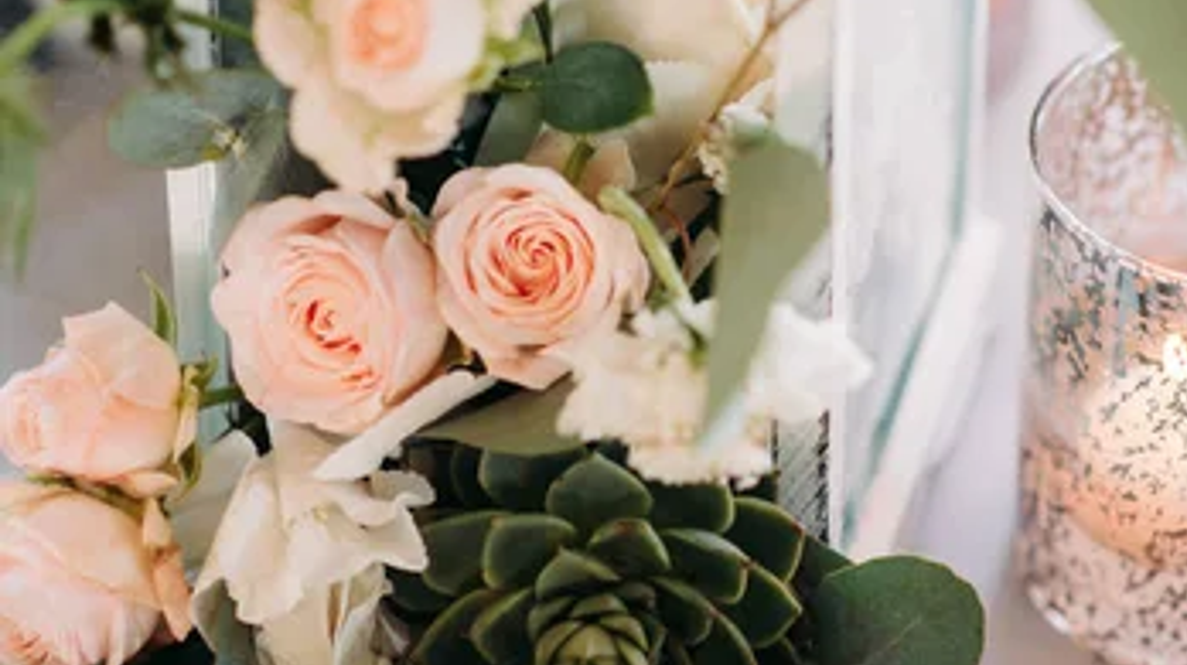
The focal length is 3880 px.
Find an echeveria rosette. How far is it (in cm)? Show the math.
Position in the image: (598, 618)
Edges: (397, 608), (803, 622)
Span in pixels = √((803 - 397)² + (622 - 608)²) = 406 px
True span ≈ 8.3 cm
Distance = focal length · true span / span in pixels = 3880 · 8.3 / 406 = 79.3 cm
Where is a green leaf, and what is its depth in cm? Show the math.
Position in the image: (758, 257)
Edges: (711, 431), (789, 141)
Span in pixels = √((789 - 711)² + (431 - 141)²) = 300 px
True span ≈ 5.6 cm
Distance = focal length · true span / span in pixels = 3880 · 5.6 / 300 = 72.4 cm
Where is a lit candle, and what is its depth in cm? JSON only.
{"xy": [1185, 458], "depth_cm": 87.8}
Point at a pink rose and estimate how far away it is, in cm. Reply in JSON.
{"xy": [376, 35], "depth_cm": 70.8}
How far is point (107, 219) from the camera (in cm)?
88.4
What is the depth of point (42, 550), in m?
0.80
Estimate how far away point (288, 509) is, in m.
0.79
